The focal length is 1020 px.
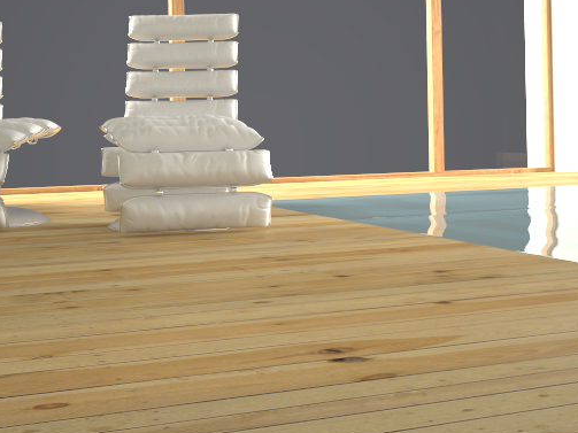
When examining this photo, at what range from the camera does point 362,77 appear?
6.81 meters

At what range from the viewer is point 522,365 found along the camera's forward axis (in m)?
1.73

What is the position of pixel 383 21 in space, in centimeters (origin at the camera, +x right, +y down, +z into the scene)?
(64, -132, 684)

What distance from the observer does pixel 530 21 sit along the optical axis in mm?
7339

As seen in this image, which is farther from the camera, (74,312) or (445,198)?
(445,198)

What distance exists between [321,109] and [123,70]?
1.36 m

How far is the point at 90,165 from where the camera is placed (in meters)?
6.09

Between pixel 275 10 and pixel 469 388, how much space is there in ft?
17.0

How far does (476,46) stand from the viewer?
7.16 m

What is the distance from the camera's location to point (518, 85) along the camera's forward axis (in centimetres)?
733

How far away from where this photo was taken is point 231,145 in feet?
12.6

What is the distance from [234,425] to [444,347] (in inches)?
22.8

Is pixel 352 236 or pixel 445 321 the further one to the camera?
pixel 352 236

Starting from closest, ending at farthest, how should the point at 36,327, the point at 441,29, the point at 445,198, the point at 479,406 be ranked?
the point at 479,406 < the point at 36,327 < the point at 445,198 < the point at 441,29

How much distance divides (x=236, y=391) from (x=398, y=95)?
5512 millimetres

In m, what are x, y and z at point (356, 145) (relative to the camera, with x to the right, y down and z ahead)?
(0.45, -0.48, 6.83)

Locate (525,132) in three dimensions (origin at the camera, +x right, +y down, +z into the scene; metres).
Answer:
(1.71, -0.61, 7.39)

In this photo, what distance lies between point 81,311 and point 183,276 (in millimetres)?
521

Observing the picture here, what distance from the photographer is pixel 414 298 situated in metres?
2.37

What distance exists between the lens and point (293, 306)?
2.29 meters

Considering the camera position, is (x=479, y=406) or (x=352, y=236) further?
(x=352, y=236)

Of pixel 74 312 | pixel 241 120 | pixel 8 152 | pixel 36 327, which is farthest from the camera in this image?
pixel 241 120

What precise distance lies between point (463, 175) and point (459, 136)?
10.8 inches
